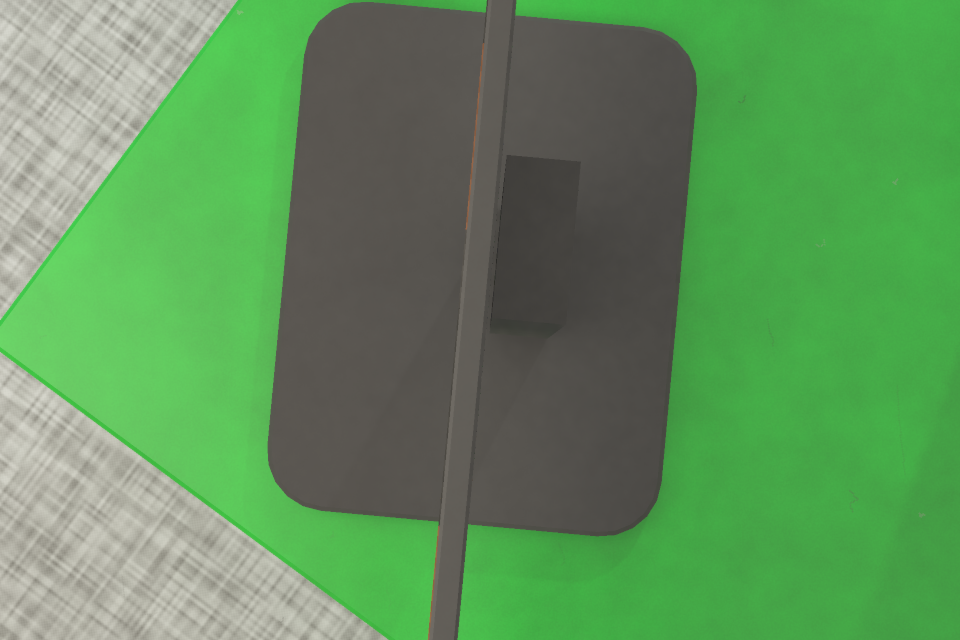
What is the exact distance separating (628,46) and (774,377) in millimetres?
156

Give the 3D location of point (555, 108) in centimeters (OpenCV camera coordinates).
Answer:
(3.2, -9.1, 123.8)

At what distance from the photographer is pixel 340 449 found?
4.051 ft

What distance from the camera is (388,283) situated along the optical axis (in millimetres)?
1237

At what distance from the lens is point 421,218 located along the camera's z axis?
1237 mm

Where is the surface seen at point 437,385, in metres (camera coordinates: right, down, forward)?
(-0.018, 0.028, 1.236)

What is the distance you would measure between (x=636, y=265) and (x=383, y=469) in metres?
0.139

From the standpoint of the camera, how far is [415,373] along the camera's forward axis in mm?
1236

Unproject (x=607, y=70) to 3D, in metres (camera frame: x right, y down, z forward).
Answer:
(0.055, -0.107, 1.239)

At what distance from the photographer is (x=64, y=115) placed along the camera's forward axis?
187.1cm

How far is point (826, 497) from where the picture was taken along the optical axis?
124.4 centimetres

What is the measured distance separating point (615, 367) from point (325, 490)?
13.5cm

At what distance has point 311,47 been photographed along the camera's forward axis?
123.9 cm

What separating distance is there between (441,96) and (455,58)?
0.017 meters

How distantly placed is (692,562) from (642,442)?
57mm

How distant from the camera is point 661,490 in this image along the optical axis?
1244 millimetres

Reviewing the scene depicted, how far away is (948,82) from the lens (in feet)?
4.096

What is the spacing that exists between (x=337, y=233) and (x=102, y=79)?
0.671 meters
